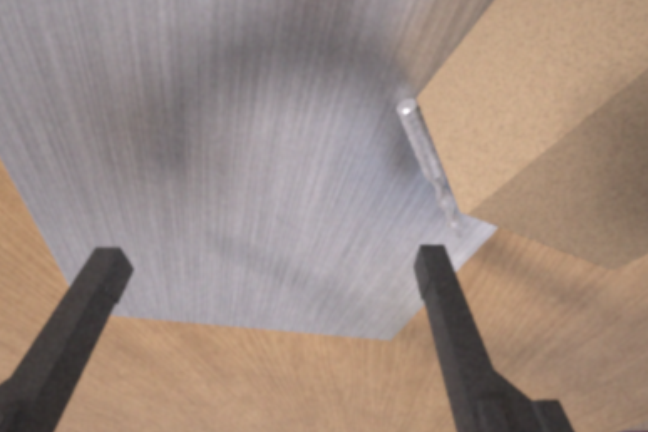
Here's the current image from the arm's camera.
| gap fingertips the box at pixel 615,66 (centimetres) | 11.1 |
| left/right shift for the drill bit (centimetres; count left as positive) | -5.7 |
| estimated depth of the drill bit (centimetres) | 11.9 |
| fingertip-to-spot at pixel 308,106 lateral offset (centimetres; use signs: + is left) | -1.5 |
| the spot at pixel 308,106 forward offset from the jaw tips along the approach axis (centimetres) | 2.3 |
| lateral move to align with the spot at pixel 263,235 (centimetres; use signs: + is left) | +0.9 |
